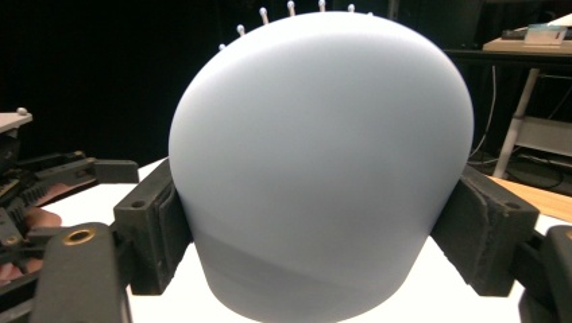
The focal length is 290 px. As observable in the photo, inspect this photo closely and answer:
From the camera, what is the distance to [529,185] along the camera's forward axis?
5.098 ft

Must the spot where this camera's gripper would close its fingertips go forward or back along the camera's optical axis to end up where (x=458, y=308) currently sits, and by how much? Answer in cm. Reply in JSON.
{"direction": "forward", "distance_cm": 13.6}

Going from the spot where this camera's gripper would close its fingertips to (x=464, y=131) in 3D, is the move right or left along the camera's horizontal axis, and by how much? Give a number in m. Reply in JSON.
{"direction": "right", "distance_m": 0.035}

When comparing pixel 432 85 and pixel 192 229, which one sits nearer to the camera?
pixel 432 85

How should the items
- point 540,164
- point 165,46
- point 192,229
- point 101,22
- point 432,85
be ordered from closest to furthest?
1. point 432,85
2. point 192,229
3. point 101,22
4. point 165,46
5. point 540,164

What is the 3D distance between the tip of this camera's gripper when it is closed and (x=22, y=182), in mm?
261

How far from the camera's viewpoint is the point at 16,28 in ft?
2.567

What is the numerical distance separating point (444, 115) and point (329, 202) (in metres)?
0.033

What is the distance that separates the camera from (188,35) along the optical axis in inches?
47.33

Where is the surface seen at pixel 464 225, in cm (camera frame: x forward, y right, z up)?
(7.8, 4.8, -1.7)

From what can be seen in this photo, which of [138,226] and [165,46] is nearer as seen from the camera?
[138,226]

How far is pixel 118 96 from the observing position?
1.046 m

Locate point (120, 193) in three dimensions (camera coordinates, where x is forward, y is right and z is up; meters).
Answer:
(0.436, -0.246, -0.048)

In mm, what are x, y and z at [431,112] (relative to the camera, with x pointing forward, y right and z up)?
(65, 32, 11)

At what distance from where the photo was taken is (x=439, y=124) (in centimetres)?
6.7

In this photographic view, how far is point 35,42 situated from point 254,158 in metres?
1.081

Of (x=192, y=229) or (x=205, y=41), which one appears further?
(x=205, y=41)

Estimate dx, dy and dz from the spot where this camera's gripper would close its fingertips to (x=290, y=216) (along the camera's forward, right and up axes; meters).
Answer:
(-0.040, -0.008, -0.007)

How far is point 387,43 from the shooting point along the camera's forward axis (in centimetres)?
6.0

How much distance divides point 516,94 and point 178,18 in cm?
151.7

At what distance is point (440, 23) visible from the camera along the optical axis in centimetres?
150.2

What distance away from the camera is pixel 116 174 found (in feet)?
0.966

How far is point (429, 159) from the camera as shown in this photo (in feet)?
0.229

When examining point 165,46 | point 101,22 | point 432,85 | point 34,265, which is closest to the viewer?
point 432,85

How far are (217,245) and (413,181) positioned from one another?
0.177 ft

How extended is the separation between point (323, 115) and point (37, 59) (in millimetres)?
1093

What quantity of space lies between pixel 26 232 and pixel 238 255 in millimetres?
226
